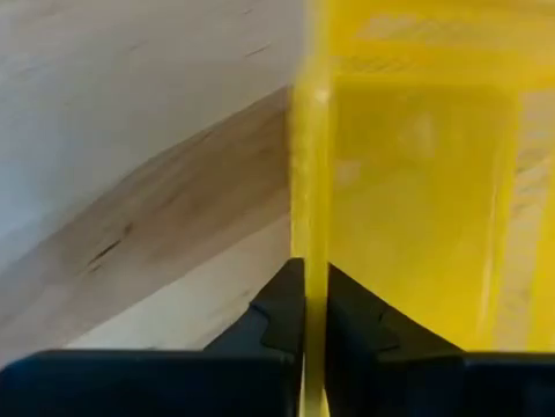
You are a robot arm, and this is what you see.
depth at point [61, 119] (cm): 12.8
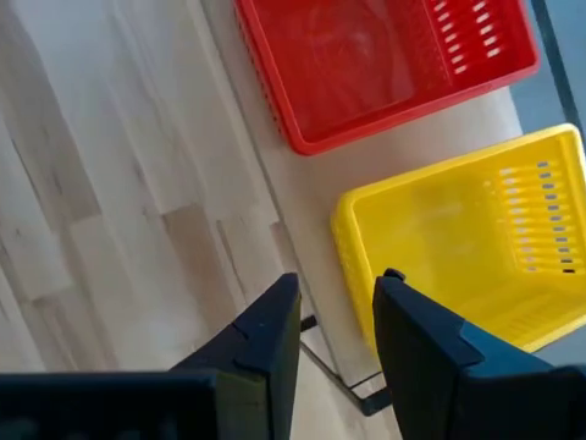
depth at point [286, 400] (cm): 7.6
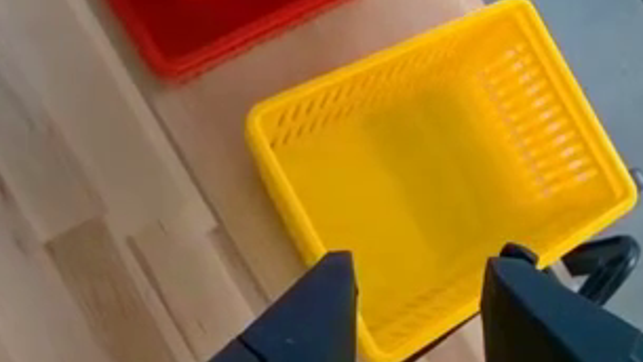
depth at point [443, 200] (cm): 34.6
